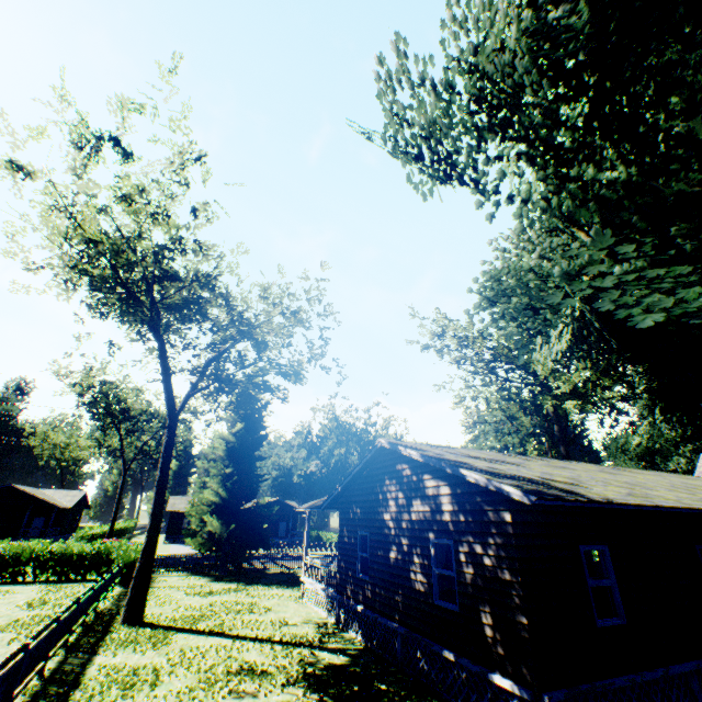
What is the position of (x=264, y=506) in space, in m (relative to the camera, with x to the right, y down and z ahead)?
(-7.15, 12.89, 29.16)

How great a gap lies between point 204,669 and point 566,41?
1878 cm

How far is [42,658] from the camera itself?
30.0 ft

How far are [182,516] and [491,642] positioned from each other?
57.8 m

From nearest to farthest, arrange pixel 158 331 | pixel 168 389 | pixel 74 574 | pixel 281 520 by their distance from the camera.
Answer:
pixel 168 389, pixel 158 331, pixel 74 574, pixel 281 520

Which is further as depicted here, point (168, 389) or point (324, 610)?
point (168, 389)

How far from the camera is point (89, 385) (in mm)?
44031

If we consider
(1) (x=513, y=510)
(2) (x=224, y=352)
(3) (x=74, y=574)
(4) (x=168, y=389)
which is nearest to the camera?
(1) (x=513, y=510)

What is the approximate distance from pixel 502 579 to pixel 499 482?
2206 millimetres

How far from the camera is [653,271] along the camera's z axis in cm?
952

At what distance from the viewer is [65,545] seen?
75.6ft

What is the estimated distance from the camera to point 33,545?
23.1 metres

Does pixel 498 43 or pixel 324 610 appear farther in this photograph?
pixel 324 610

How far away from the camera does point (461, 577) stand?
352 inches

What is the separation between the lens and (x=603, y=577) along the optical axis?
69.6 ft

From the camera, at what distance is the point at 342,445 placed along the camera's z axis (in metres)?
51.4

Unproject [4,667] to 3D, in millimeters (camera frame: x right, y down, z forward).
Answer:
(-6732, 6156, 6828)

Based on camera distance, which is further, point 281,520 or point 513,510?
point 281,520

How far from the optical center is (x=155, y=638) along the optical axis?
1218 centimetres

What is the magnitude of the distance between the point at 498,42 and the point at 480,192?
317cm

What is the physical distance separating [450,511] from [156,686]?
8808 millimetres

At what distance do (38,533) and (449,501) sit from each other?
57.6 m

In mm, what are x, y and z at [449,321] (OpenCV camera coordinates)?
(9885, -2927, 35344)
